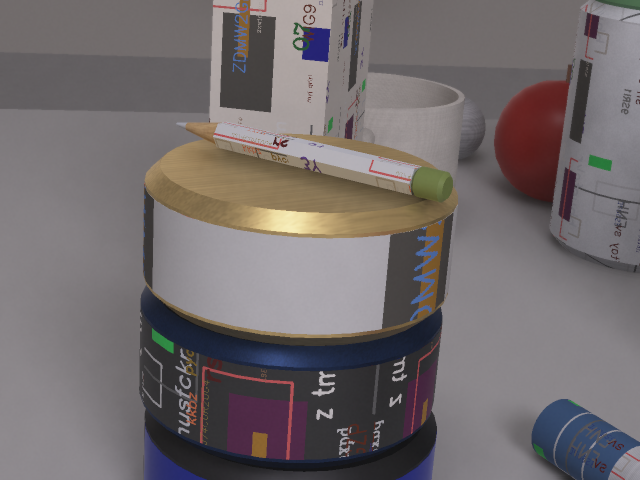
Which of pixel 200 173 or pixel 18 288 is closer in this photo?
pixel 200 173

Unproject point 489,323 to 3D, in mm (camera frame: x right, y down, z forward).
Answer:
(73, 36, 479)

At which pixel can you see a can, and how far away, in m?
(292,247), 0.266 m

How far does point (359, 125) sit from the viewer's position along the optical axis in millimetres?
459

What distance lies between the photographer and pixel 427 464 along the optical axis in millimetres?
312

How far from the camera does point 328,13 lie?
36.3cm

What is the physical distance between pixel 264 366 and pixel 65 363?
0.163 m

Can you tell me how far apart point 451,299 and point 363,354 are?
22.6cm

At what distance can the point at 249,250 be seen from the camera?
0.878ft

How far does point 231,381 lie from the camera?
280mm

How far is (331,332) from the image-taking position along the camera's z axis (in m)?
0.274

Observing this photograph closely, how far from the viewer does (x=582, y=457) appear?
0.349 meters

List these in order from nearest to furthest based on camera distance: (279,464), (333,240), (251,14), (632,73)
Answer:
(333,240) → (279,464) → (251,14) → (632,73)

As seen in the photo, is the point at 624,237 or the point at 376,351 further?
the point at 624,237

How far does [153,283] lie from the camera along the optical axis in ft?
0.958

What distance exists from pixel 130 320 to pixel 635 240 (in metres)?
0.247

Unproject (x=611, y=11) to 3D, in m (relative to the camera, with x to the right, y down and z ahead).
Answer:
(0.137, -0.108, 0.526)

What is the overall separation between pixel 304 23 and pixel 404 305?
0.124 m
